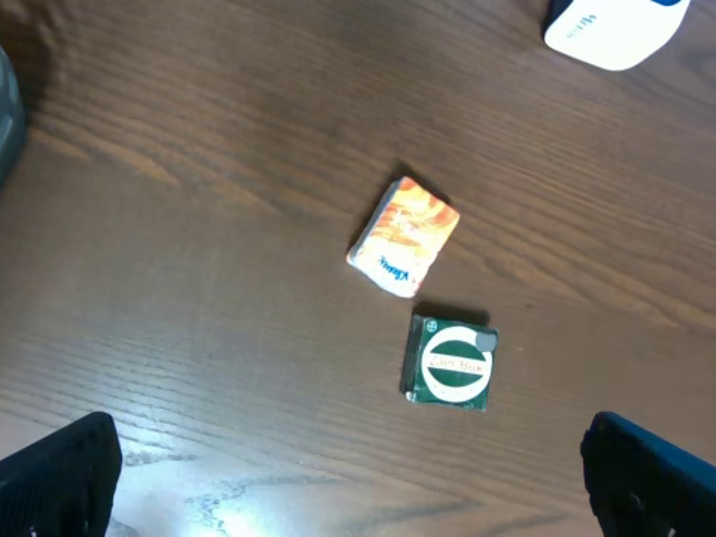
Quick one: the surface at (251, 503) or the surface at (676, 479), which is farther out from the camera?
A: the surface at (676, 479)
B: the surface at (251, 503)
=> B
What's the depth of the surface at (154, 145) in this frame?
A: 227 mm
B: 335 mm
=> B
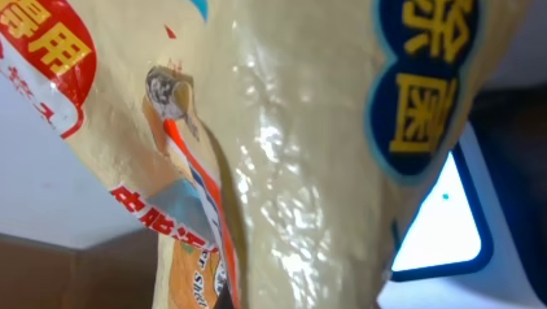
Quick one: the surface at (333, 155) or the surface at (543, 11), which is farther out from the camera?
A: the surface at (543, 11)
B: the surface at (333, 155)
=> A
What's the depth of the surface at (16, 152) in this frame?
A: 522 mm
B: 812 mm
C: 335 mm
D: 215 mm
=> A
